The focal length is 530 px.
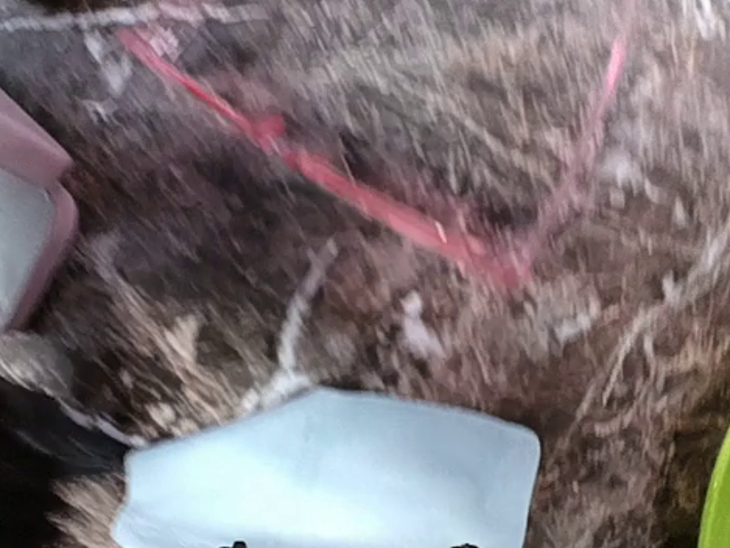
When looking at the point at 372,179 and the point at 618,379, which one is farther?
the point at 372,179

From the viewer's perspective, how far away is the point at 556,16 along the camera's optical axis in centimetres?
15.9

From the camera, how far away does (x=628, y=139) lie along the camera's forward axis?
0.489ft

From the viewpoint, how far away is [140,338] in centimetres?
17.9

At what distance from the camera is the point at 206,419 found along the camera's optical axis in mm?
169

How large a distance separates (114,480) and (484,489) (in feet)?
0.44

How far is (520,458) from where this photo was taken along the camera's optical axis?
0.14 metres

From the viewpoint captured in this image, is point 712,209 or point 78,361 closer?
point 712,209

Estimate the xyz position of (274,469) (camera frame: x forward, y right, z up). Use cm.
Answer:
(15.9, -2.8, -6.1)

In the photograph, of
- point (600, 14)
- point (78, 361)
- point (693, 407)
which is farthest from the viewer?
point (78, 361)

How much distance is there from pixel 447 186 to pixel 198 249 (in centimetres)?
8.6

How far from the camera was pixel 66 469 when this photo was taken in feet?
0.47

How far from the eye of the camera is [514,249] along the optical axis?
15.3 cm

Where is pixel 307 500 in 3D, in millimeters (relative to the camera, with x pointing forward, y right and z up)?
(155, -18, -70)

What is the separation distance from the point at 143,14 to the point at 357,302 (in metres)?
0.16

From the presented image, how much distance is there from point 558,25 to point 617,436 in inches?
5.19

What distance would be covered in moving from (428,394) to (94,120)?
0.17 m

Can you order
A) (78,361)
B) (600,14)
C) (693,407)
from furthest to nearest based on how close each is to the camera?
(78,361) > (600,14) > (693,407)

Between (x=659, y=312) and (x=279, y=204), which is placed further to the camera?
(x=279, y=204)

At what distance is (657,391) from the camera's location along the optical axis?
13.7cm

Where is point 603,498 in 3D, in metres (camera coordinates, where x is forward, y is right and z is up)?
(0.136, 0.071, -0.065)

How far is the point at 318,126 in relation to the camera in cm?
17.4

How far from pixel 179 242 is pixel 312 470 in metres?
0.09
